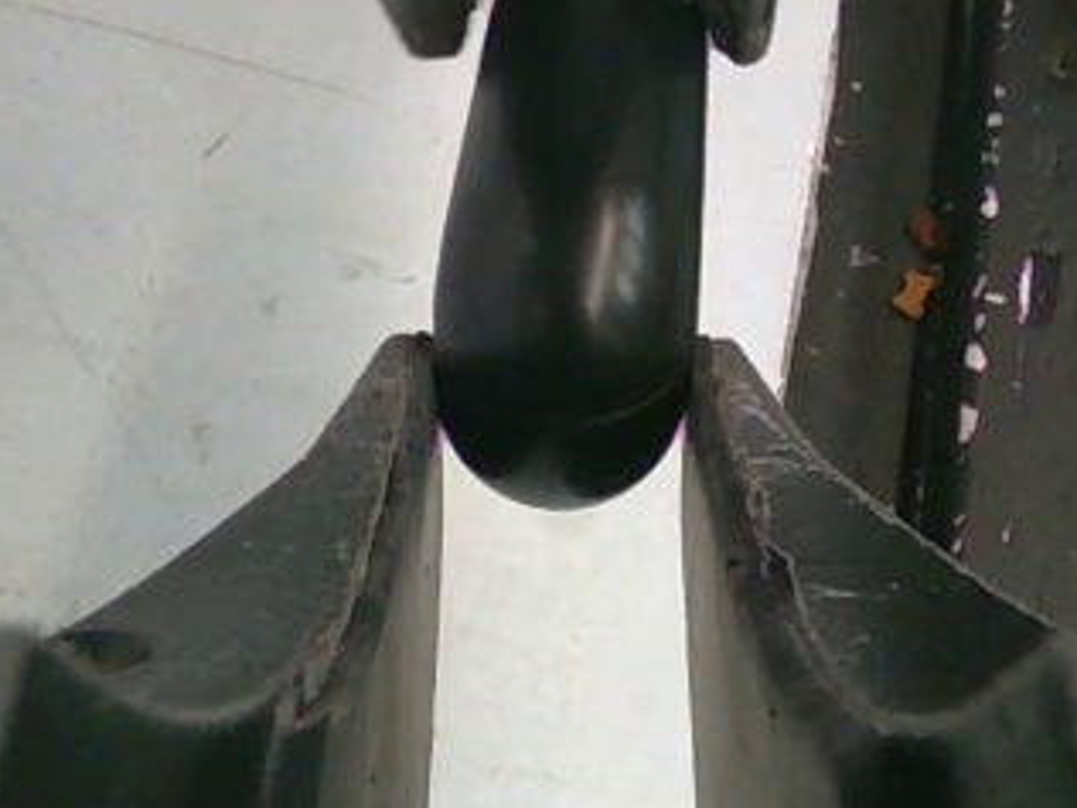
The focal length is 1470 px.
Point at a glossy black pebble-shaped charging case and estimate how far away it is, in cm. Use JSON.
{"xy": [581, 226], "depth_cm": 12.7}
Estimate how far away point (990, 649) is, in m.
0.073
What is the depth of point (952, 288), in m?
0.284
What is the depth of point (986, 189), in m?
0.289
